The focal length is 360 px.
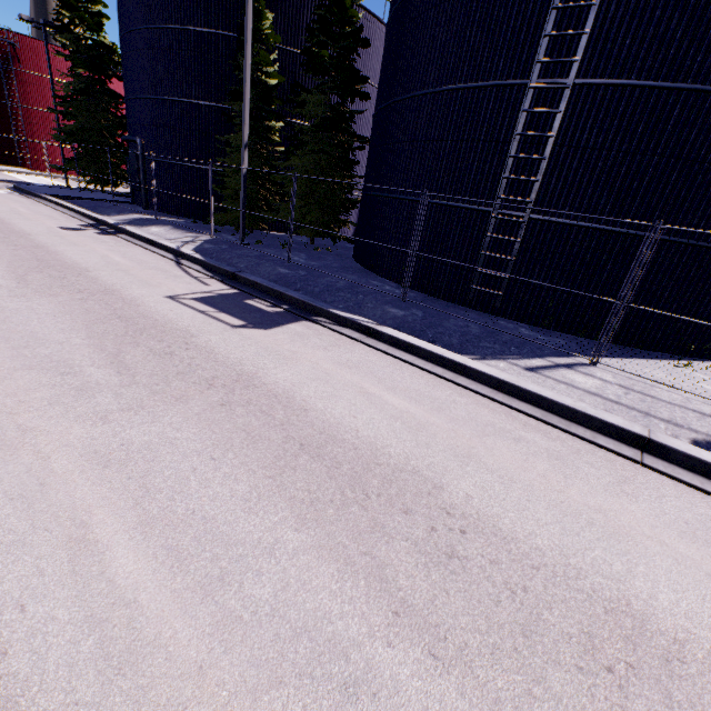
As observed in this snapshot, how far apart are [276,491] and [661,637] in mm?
3373

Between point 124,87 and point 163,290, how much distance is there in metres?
22.2

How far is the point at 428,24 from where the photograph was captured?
1097 centimetres

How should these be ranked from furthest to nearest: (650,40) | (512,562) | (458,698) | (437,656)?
(650,40)
(512,562)
(437,656)
(458,698)

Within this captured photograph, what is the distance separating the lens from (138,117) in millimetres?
21109

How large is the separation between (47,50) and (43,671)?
36983mm

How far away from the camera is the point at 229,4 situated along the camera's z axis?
17469 millimetres

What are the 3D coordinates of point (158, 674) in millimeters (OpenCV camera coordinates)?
(-1167, 1890, 2104)

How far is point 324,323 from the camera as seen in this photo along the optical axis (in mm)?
8070

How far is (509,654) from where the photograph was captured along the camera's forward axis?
8.20ft

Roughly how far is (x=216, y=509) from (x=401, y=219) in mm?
11830

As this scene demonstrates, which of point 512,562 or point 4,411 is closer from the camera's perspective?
point 512,562

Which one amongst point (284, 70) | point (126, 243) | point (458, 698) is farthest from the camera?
point (284, 70)

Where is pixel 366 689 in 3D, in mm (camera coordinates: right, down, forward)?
(65, 2062, 2195)

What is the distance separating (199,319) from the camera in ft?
24.0

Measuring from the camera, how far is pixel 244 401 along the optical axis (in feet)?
15.9

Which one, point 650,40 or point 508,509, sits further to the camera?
point 650,40

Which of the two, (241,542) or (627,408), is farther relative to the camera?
(627,408)

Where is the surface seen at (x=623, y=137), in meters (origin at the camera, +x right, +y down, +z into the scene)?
(6.50, -5.29, 8.62)

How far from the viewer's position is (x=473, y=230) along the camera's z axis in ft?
35.6

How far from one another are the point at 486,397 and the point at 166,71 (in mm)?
24018

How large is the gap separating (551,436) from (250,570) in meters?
4.53

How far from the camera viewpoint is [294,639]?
7.80ft
